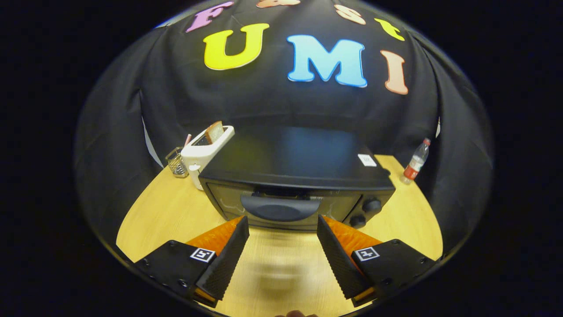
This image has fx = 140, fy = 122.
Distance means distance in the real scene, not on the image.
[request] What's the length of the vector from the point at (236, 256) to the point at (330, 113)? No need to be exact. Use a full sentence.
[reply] The estimated distance from the point at (330, 113) to the point at (236, 256) is 68 cm.
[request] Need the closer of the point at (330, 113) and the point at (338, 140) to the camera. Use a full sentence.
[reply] Comparing the point at (330, 113) with the point at (338, 140), the nearer to the camera is the point at (338, 140).
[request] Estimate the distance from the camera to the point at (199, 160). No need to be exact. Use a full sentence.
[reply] The depth of the point at (199, 160) is 31 cm.
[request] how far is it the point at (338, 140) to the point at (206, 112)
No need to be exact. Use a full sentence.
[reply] Between the point at (338, 140) and the point at (206, 112), the distance is 63 cm.
